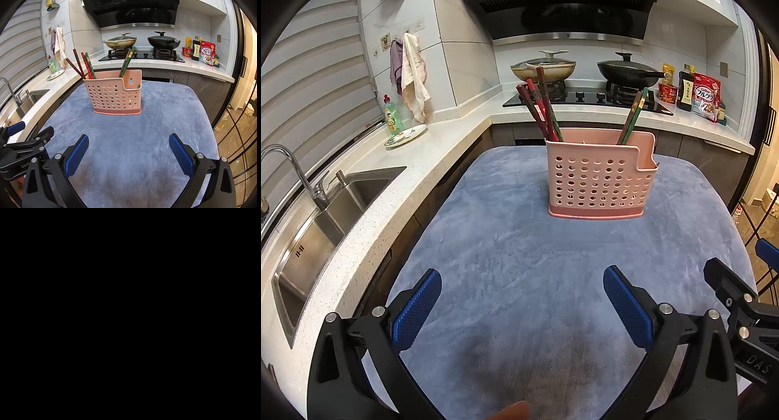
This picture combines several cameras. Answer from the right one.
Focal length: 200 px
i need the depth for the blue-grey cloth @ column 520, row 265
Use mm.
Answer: The blue-grey cloth @ column 520, row 265 has a depth from the camera of 291 millimeters.
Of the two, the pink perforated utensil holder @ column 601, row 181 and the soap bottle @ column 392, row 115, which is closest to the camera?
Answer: Of the pink perforated utensil holder @ column 601, row 181 and the soap bottle @ column 392, row 115, the camera is closer to the pink perforated utensil holder.
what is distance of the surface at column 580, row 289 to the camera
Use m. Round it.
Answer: Measured from the camera, the surface at column 580, row 289 is 0.25 meters away.
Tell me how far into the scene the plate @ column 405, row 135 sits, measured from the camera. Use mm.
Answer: The estimated depth of the plate @ column 405, row 135 from the camera is 701 millimeters.
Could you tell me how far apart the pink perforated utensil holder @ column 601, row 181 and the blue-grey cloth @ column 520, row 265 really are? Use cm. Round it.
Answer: The pink perforated utensil holder @ column 601, row 181 and the blue-grey cloth @ column 520, row 265 are 18 centimeters apart.
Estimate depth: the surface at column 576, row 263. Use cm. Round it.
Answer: The surface at column 576, row 263 sits 28 centimeters from the camera.
